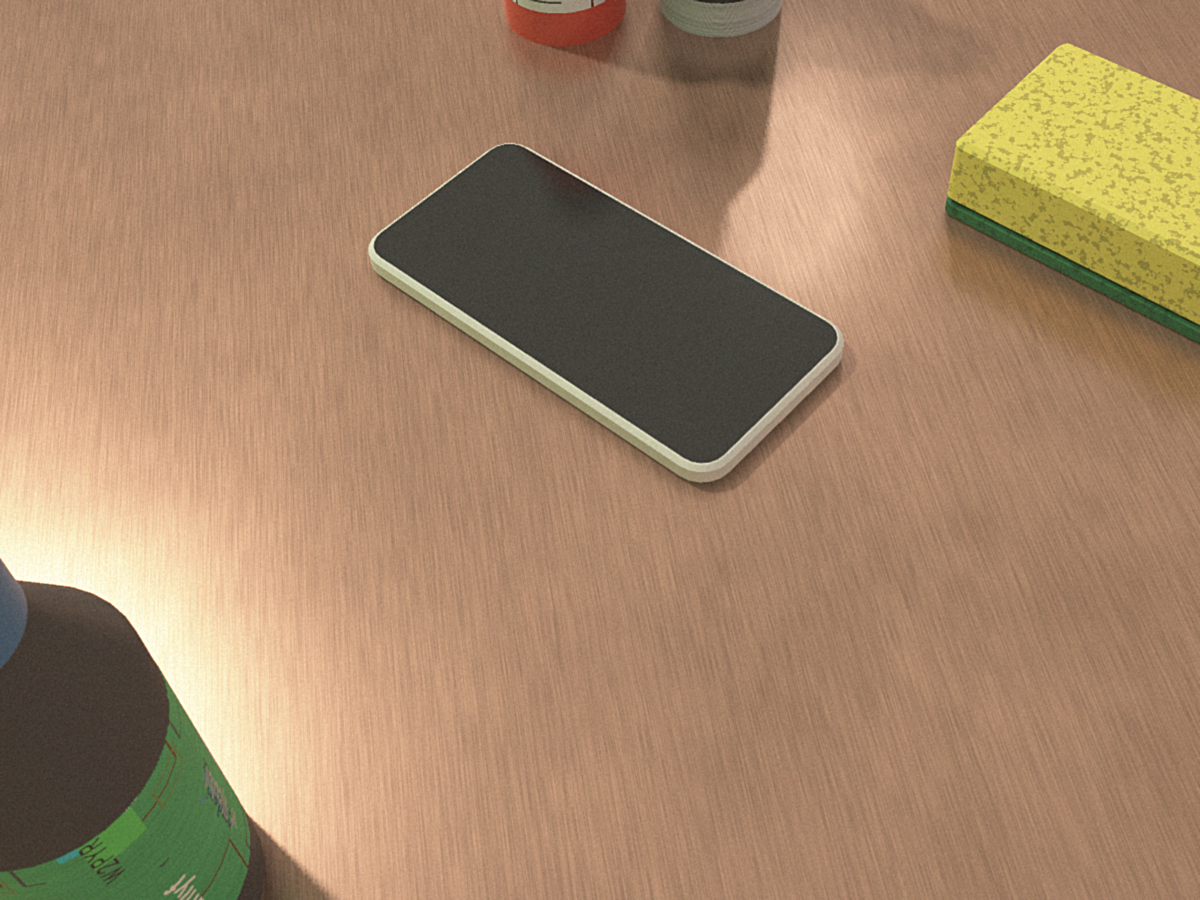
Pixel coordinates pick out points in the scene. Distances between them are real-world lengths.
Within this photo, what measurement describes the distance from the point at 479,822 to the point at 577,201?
0.713ft

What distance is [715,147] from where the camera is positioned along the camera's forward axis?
51.5cm

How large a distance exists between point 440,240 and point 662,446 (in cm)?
11.4

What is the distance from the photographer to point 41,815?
0.882 ft

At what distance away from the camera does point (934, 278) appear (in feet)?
1.54

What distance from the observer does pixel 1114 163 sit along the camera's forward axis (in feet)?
1.49

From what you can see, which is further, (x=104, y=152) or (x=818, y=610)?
(x=104, y=152)

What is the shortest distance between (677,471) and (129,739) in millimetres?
192

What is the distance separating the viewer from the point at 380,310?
0.48 meters

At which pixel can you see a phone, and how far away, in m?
[609, 309], 0.459 m

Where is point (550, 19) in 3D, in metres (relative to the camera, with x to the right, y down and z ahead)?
(-0.019, -0.161, 0.545)

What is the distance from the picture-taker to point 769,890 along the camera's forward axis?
1.154ft

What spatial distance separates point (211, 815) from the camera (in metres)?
0.32

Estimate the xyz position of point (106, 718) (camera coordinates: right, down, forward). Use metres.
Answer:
(-0.093, 0.051, 0.275)

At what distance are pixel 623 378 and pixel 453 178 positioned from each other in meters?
0.11

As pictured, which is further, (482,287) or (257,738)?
(482,287)

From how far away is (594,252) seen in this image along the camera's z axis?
1.559 feet

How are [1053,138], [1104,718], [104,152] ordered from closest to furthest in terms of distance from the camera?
[1104,718]
[1053,138]
[104,152]
